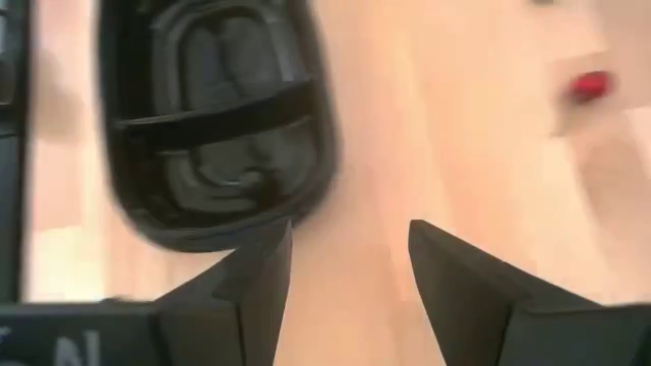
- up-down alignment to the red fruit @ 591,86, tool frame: 1.5 inches up
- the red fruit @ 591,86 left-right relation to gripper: Right
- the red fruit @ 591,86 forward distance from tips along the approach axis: 5.6 inches
